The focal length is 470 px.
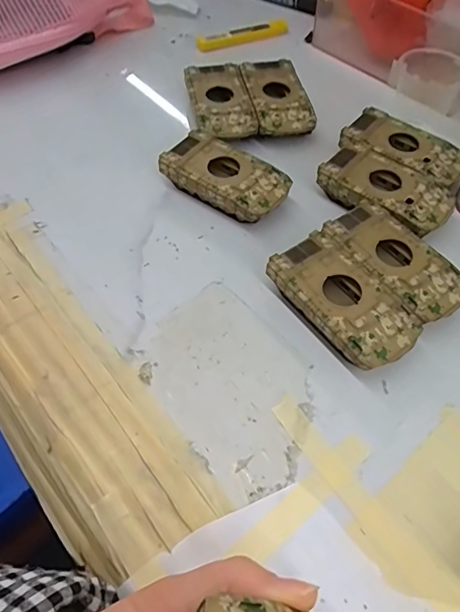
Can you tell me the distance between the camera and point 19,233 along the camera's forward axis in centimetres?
34.9

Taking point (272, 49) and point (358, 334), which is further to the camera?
point (272, 49)

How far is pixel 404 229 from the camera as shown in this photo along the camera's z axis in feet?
1.082

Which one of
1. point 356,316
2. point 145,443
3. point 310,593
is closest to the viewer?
point 310,593

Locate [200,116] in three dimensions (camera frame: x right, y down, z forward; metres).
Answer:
(-0.025, -0.159, 0.397)

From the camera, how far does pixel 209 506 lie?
24.6 cm

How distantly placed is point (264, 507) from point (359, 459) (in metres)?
0.060

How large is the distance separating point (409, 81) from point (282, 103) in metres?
0.132

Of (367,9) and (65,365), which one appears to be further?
(367,9)

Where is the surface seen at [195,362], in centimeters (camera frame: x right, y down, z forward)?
(-2.2, 3.5, 29.4)

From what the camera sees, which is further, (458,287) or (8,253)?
(8,253)

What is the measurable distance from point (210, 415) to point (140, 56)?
408mm

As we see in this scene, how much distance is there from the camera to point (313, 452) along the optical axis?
0.264 meters

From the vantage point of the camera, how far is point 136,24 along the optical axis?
515mm

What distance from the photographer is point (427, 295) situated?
0.983 feet

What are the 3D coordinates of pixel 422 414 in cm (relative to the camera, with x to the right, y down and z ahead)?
(11.3, 6.4, 27.8)

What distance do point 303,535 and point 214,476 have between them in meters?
0.054

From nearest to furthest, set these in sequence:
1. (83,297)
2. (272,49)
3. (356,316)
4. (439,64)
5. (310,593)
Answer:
(310,593), (356,316), (83,297), (439,64), (272,49)

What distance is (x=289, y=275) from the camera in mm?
303

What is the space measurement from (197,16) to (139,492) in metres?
0.517

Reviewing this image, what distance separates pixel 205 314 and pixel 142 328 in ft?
0.137

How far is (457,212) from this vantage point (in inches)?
14.41

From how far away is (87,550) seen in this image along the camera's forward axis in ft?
0.778
